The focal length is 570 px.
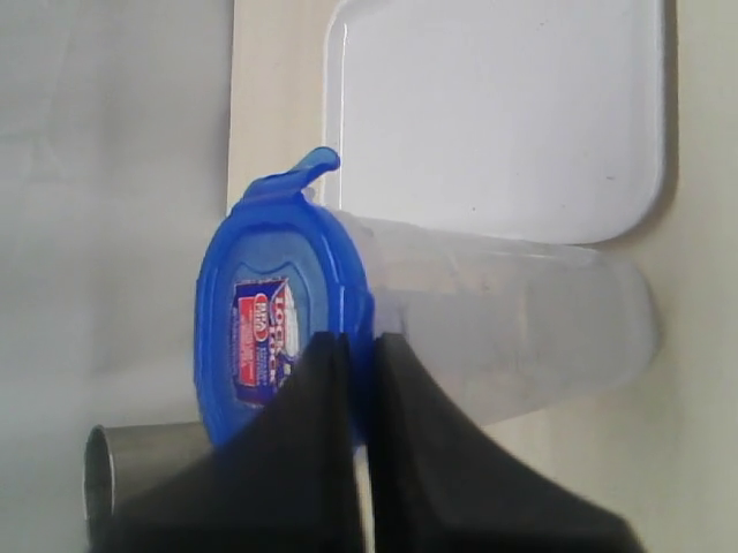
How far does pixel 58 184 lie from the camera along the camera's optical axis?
20.25 inches

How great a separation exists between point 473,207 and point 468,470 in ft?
0.871

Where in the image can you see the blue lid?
[268, 289]

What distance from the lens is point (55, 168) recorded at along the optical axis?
514mm

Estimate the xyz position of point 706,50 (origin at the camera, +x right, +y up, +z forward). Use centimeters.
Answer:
(13.6, 8.0, 22.9)

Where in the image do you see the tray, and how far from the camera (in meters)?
[496, 115], 0.312 meters

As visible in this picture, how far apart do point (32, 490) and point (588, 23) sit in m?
0.550

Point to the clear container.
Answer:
(507, 334)

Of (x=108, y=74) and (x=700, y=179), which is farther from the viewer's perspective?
(x=108, y=74)

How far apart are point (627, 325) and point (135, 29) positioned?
527 mm

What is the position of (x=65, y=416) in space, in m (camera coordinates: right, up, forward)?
(-0.269, -0.148, 0.511)

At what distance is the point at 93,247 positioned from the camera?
20.85 inches

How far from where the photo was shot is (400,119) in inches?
14.92

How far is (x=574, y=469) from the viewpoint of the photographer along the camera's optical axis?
10.63 inches

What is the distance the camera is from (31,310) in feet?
1.635

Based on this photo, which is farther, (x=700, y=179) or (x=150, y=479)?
(x=150, y=479)

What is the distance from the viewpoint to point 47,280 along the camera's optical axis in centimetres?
50.6

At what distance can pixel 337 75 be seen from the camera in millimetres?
441

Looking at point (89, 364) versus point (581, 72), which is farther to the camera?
point (89, 364)

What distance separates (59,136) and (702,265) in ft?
1.685
